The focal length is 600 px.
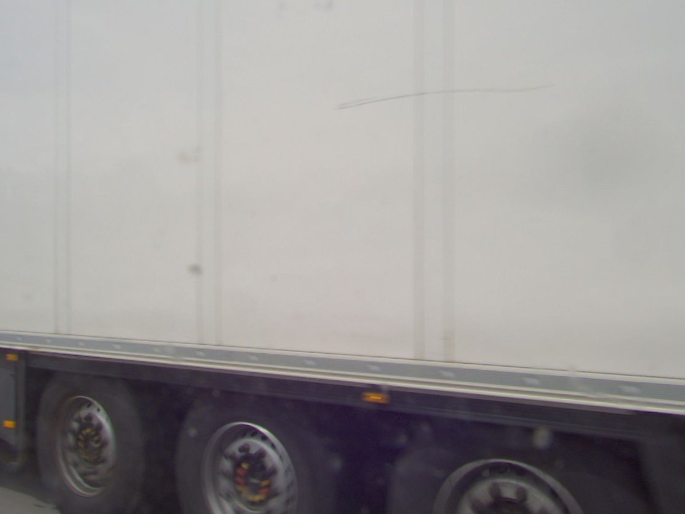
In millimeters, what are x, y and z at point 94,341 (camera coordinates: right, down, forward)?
(-1440, 468, 3457)

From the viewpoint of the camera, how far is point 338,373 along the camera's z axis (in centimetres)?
259

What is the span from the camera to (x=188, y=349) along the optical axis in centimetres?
307

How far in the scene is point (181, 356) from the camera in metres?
3.10

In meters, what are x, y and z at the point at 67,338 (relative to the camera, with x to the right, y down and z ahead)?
(-1.68, 0.48, 3.63)

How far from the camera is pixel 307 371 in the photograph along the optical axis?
270 cm

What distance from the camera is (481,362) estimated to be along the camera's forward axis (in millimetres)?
2260

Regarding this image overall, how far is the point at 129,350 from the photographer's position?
3.29 m

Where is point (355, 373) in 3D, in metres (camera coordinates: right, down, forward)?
(0.06, 0.47, 2.54)

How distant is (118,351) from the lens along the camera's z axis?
131 inches

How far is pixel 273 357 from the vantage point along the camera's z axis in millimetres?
2836

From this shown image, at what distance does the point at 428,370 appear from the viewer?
2330mm
